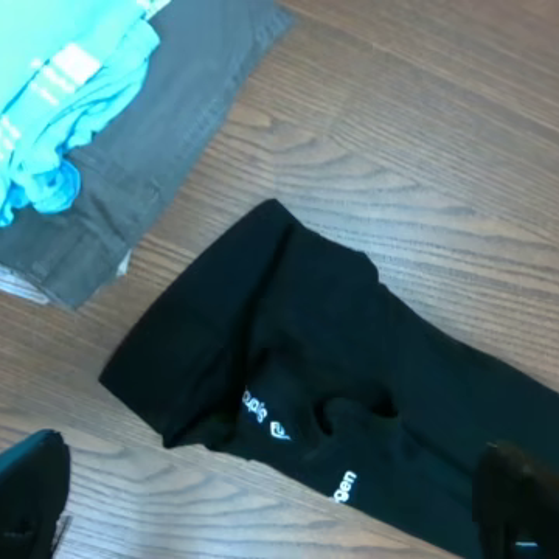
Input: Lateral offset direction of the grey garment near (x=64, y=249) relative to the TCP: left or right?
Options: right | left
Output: left
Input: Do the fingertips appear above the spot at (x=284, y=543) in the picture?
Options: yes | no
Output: yes
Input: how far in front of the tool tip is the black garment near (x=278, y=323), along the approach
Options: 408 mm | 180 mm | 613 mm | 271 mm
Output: 271 mm
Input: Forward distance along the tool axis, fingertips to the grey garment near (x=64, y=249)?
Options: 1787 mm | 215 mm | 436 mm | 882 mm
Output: 215 mm
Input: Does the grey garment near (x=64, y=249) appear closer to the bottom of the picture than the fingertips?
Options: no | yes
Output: no
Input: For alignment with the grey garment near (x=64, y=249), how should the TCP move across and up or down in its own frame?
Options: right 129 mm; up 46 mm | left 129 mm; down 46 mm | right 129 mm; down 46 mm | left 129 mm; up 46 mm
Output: left 129 mm; down 46 mm
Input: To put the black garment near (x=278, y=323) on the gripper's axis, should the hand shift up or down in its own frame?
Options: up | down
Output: down
